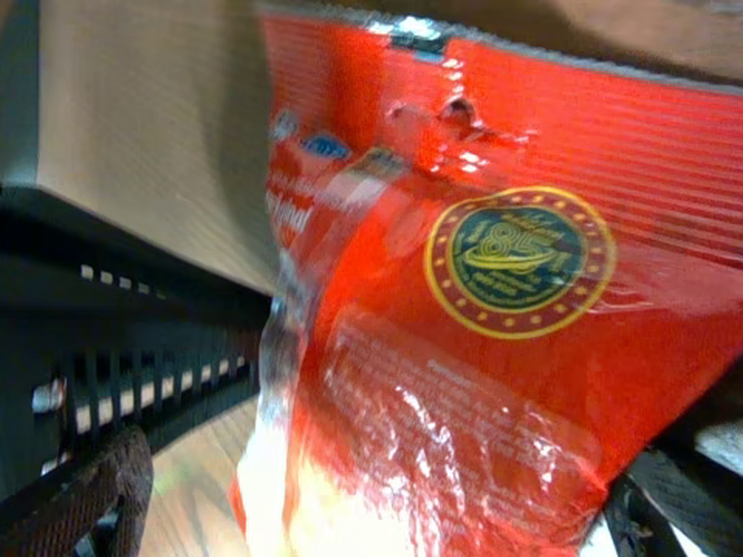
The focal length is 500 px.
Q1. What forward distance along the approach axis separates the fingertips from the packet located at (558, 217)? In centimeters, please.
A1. 1.5 centimeters

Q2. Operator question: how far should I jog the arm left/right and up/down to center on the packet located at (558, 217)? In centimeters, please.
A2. 3.6 centimeters right, then 4.3 centimeters up

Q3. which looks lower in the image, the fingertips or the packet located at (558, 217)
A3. the fingertips

